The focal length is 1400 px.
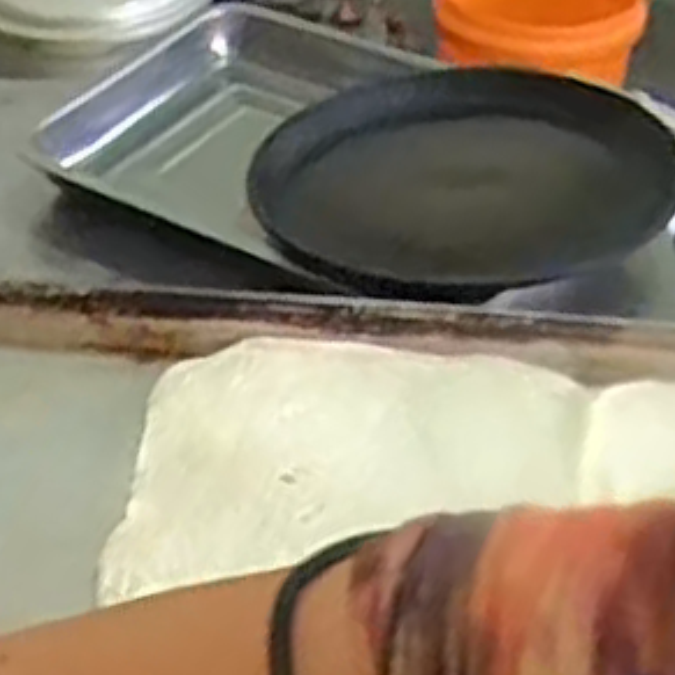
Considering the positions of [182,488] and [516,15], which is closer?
[182,488]

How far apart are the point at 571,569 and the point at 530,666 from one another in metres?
0.02

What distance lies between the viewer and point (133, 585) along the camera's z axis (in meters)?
0.53

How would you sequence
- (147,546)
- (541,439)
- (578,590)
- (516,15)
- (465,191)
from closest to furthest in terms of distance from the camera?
(578,590) → (147,546) → (541,439) → (465,191) → (516,15)

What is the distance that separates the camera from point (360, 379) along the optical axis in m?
0.63

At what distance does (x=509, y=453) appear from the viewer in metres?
0.61

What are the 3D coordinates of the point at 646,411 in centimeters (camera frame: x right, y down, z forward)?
(13.1, 3.2, 62.0)

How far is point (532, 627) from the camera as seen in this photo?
0.30 meters

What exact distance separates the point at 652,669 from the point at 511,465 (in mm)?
321

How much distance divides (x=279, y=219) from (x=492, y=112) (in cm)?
18.4

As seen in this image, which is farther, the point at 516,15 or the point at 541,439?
the point at 516,15

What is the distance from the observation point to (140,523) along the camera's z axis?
22.13 inches

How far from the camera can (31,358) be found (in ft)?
2.13

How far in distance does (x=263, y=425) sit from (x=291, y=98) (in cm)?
50.0

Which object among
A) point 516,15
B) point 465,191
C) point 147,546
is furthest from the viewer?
point 516,15

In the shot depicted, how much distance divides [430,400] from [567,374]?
6.9cm

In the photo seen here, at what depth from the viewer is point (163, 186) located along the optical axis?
1.00 m

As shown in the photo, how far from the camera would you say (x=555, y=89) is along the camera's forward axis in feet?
3.10

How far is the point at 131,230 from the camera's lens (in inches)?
38.19

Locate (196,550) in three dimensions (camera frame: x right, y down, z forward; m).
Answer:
(-0.056, 0.085, 0.555)

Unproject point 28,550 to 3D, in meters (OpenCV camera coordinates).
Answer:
(-0.122, 0.085, 0.545)

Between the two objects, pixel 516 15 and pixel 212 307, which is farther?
pixel 516 15

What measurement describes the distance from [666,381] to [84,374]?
0.851 ft
